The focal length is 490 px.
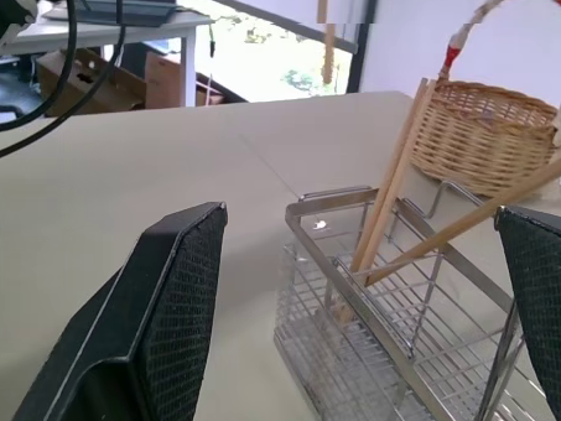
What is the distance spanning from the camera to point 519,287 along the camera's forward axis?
0.302 feet

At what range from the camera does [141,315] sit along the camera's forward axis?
0.206 ft

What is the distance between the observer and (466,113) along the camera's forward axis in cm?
60.3

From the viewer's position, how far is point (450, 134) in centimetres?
61.3

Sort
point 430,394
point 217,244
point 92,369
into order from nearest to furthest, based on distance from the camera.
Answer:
point 92,369 → point 217,244 → point 430,394

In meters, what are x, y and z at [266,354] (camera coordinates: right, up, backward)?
(-0.011, -0.118, -0.406)

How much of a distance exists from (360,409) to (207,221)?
25.6 centimetres

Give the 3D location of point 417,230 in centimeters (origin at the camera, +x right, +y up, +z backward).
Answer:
(9.3, -1.4, -33.2)

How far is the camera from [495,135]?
23.46 inches

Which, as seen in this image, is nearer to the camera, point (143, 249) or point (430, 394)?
point (143, 249)

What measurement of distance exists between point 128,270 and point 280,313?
1.013 ft

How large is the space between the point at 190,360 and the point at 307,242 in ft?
0.77

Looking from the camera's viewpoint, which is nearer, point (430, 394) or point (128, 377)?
point (128, 377)

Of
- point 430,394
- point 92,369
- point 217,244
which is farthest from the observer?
point 430,394

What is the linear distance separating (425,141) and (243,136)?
0.27 m

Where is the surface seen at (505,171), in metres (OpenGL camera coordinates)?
(0.284, 0.049, -0.609)

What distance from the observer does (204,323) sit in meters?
0.09

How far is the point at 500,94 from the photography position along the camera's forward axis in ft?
2.35

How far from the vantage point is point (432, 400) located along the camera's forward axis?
228mm

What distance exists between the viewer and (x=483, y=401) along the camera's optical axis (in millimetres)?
247

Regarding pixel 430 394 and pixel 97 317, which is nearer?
pixel 97 317

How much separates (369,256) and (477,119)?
35.8cm

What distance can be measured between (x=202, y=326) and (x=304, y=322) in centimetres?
29.2
